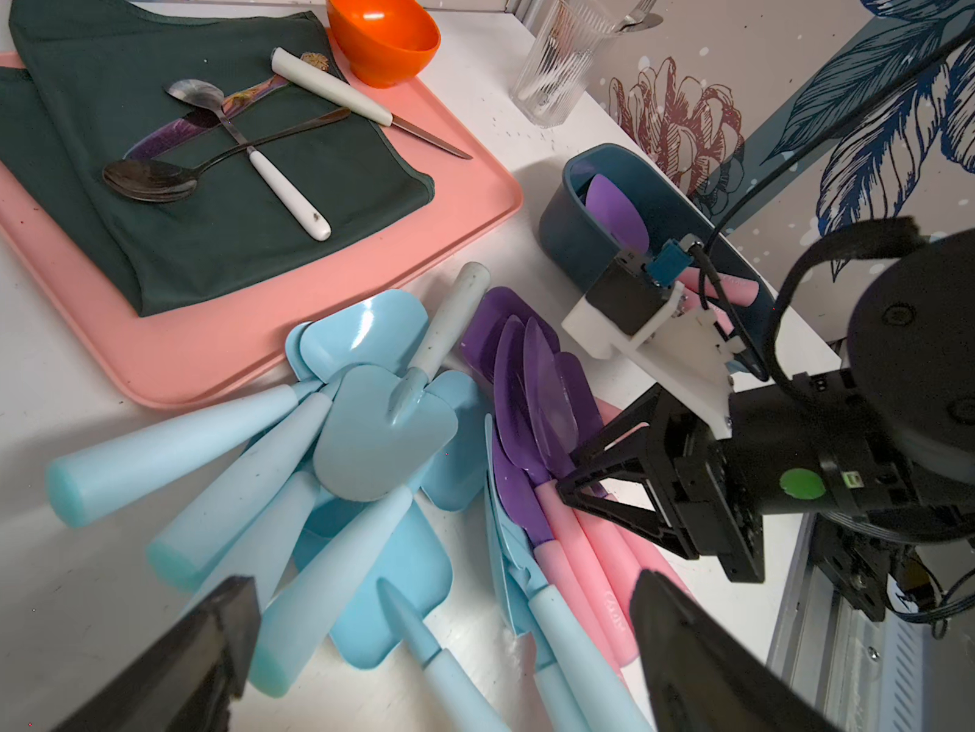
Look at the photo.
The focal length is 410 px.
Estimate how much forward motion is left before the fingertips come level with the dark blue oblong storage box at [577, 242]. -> Still 320 millimeters.
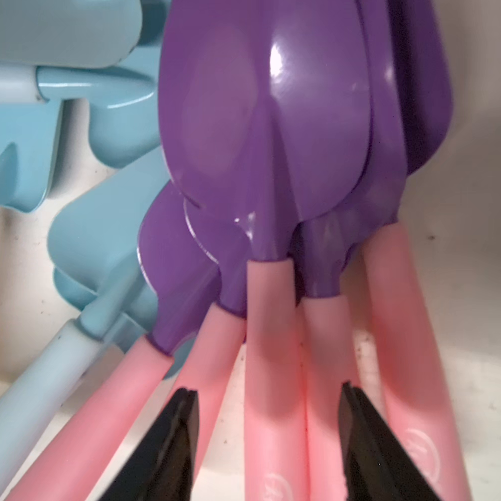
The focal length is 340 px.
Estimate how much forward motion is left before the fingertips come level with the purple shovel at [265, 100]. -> Still 42 millimeters.
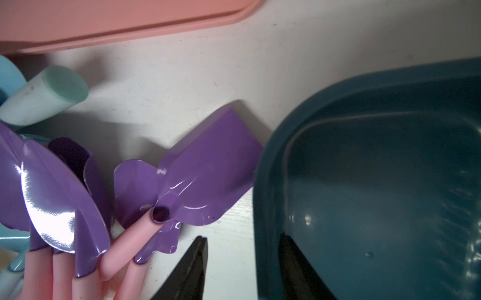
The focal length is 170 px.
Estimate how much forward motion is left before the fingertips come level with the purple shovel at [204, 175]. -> Still 43 millimeters.
